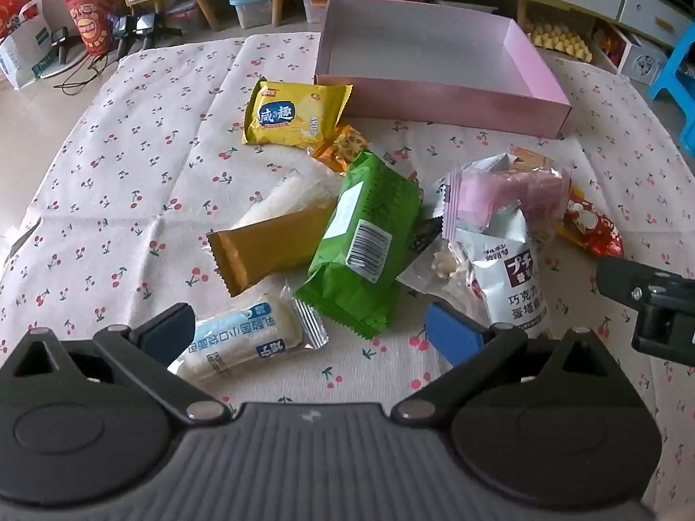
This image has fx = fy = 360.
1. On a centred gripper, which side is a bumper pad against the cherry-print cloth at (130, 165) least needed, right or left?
Right.
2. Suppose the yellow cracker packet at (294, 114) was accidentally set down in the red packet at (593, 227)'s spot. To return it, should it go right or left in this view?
Left.
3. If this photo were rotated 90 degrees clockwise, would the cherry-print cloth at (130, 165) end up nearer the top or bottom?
Top.
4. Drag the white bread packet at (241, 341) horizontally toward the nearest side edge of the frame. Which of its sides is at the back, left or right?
Right.
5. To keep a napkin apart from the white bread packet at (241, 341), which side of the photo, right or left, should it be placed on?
Right.
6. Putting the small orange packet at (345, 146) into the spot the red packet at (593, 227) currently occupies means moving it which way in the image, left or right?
Right.
